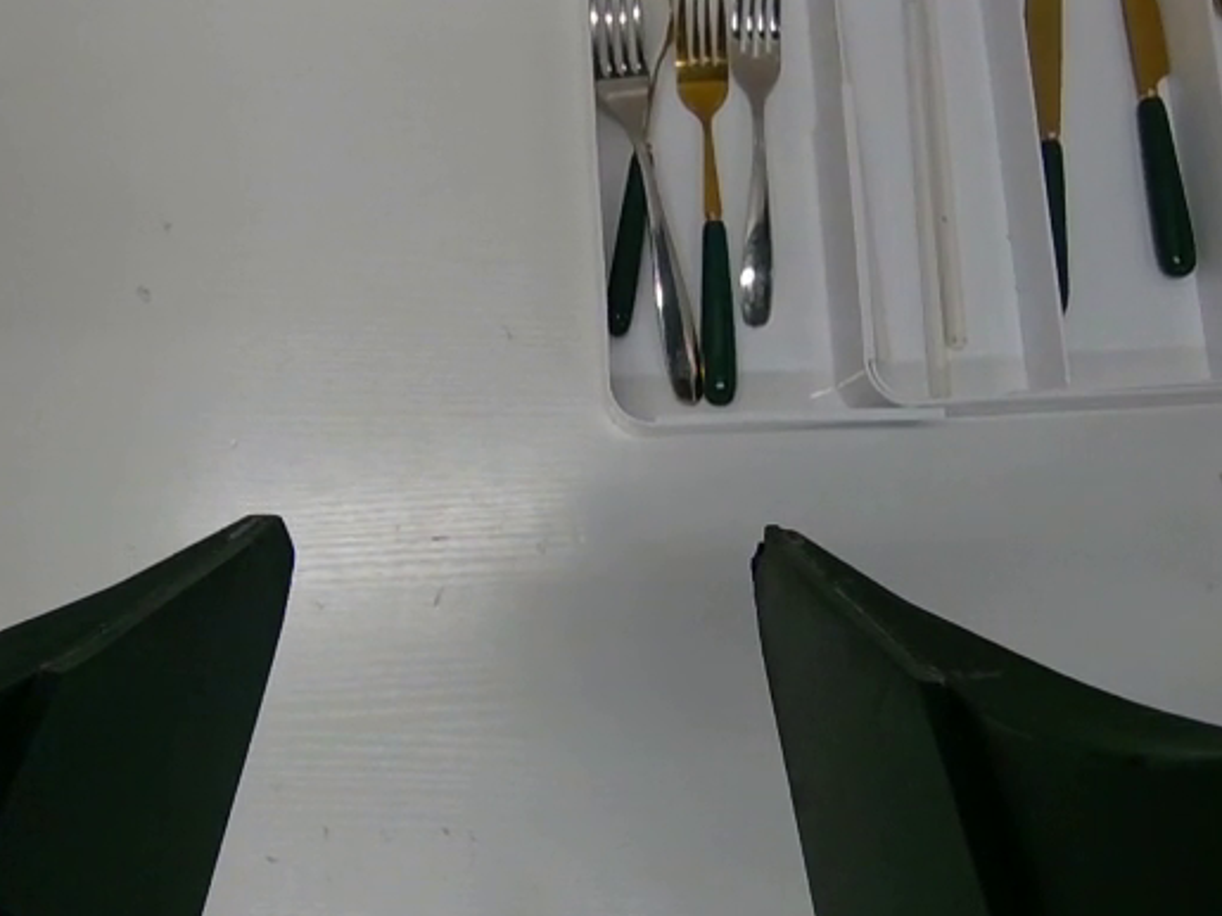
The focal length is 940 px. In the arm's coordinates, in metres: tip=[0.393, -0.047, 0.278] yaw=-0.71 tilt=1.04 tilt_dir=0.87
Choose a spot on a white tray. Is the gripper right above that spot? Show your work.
White tray: at (1140, 340)
Spot straight below the gripper: (550, 571)
Offset right in the picture: about 0.259 m
Offset up in the picture: about 0.101 m
Picture right, in the arm's axes = (cos(yaw), sin(yaw)) = (cos(-0.71), sin(-0.71)) = (0.758, -0.652)
Picture up, in the arm's axes = (-sin(yaw), cos(yaw)) = (0.652, 0.758)
Move = offset right * picture right + offset up * picture up = 0.259 * (0.758, -0.652) + 0.101 * (0.652, 0.758) = (0.262, -0.092) m
New position = tip + move = (0.393, -0.047) + (0.262, -0.092) = (0.655, -0.139) m
Distance to move = sqrt(0.262^2 + (-0.092)^2) = 0.278 m
Lined up (within 0.02 m)? 0.278 >= 0.02, so no
